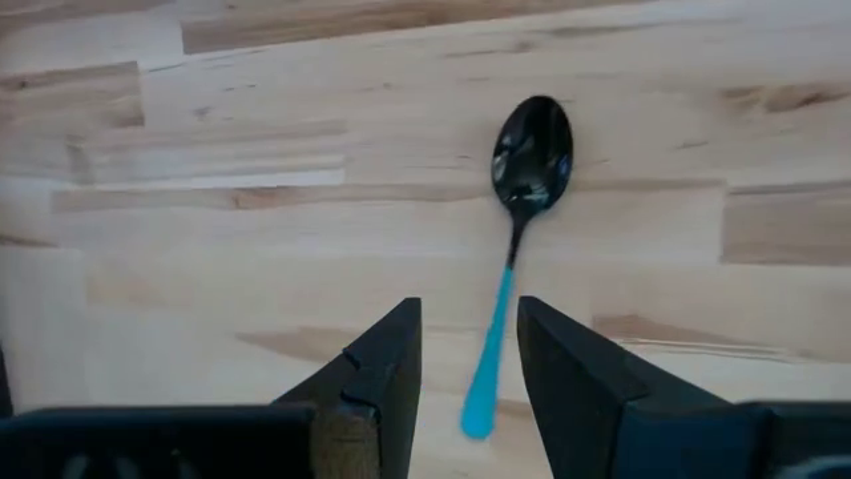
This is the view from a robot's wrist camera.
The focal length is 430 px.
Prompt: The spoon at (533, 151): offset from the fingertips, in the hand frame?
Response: Go 4.1cm to the right, 2.2cm up and 12.9cm forward.

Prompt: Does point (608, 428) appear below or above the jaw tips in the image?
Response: In the image, point (608, 428) is below the jaw tips.

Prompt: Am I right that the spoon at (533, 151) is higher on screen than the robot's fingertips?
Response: Yes.

